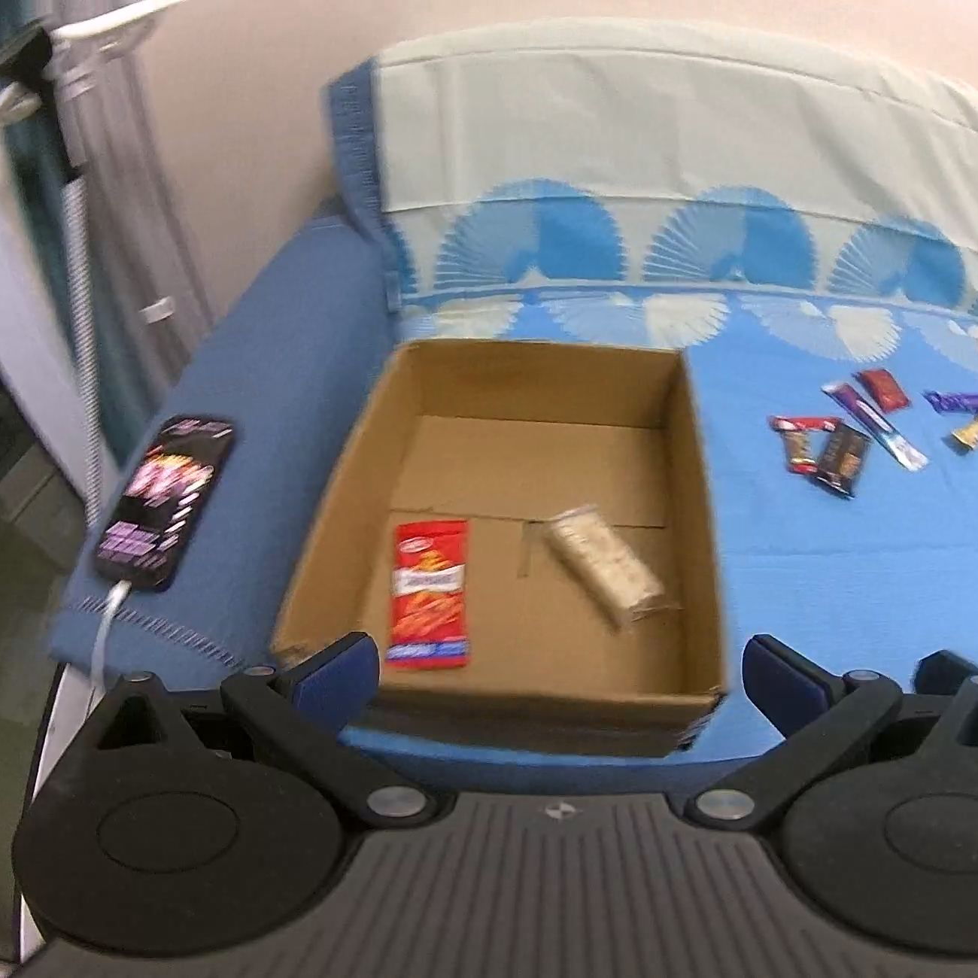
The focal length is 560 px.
[INFO] the bed at pixel (878, 572)-the phone at pixel (167, 500) closer to camera: phone
[INFO] the pale wrapped bar at pixel (606, 575) width (cm): 5.0
[INFO] the red packet at pixel (429, 594) distance to camera (cm): 44.3
[INFO] d(the bed at pixel (878, 572), the phone at pixel (167, 500)) (cm): 62.7
